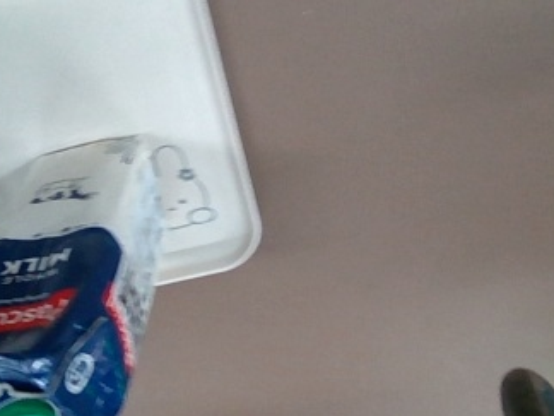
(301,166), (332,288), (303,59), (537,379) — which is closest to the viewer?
(537,379)

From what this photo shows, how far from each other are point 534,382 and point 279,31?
1.045 ft

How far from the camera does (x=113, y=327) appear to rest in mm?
273

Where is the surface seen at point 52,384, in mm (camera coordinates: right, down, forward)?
(-81, 63, 231)

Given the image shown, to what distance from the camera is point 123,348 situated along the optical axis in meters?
0.278

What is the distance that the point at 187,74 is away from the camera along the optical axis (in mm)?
416

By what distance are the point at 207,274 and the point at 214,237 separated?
3.6 centimetres

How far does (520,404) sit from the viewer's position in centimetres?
12.3

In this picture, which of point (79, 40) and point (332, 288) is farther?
point (332, 288)

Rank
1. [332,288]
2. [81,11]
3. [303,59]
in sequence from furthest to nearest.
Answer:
[332,288] > [303,59] > [81,11]

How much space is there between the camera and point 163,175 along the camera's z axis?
1.468ft

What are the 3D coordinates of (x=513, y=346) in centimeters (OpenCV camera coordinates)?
(19.6, 11.5, 54.9)

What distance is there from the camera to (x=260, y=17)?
0.407 metres

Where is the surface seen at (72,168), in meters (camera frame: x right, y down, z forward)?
(-0.124, -0.024, 0.397)

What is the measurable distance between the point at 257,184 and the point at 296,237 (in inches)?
2.04

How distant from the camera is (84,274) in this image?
11.08 inches

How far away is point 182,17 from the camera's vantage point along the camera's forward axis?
399mm

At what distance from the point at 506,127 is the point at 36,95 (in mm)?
308

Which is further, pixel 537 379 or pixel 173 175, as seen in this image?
pixel 173 175

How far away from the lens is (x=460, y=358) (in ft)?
1.806

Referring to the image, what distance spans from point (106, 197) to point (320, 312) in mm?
227

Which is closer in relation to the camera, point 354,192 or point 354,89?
point 354,89

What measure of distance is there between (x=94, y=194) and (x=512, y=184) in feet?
0.950
